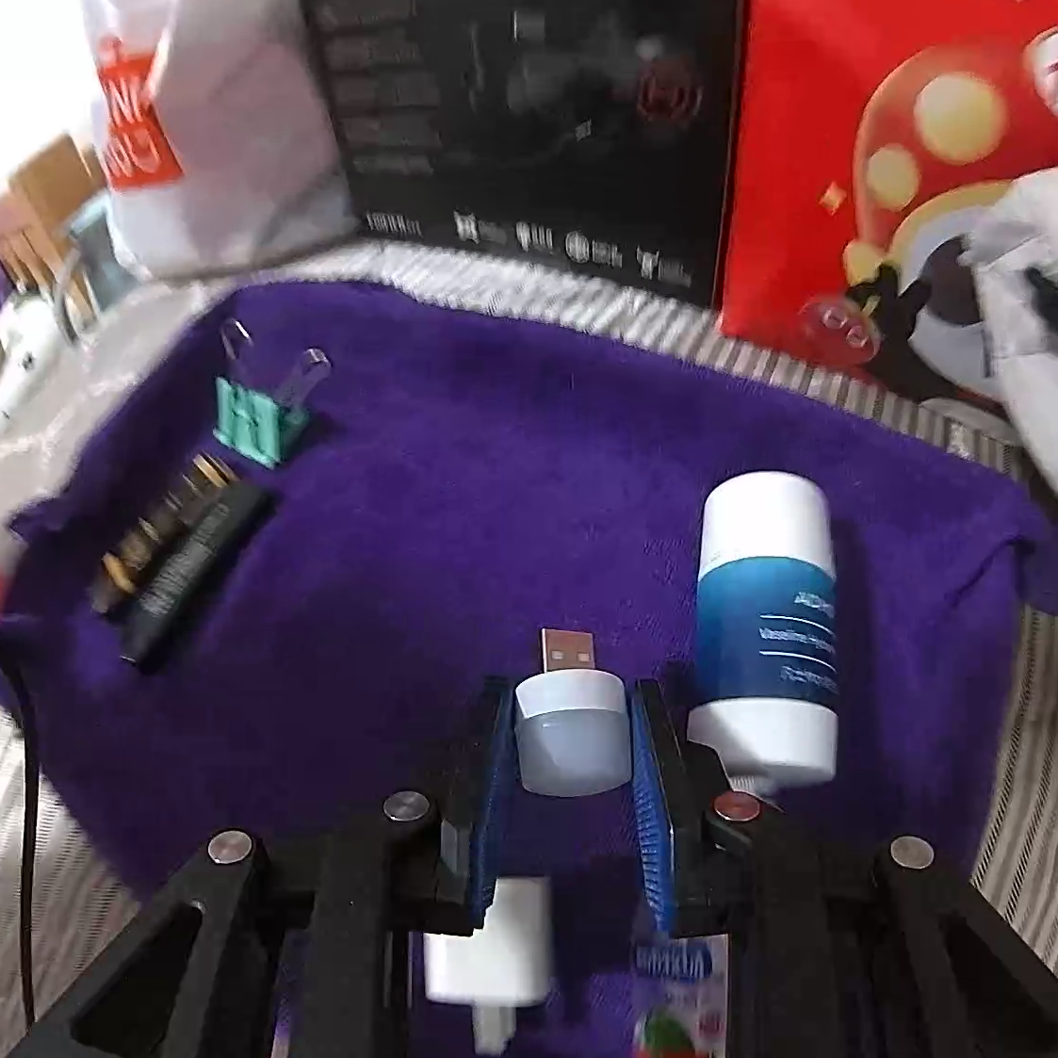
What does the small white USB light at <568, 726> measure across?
About 0.022 m.
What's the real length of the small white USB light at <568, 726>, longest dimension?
About 0.035 m.
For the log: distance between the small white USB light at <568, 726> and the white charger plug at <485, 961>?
About 0.055 m.
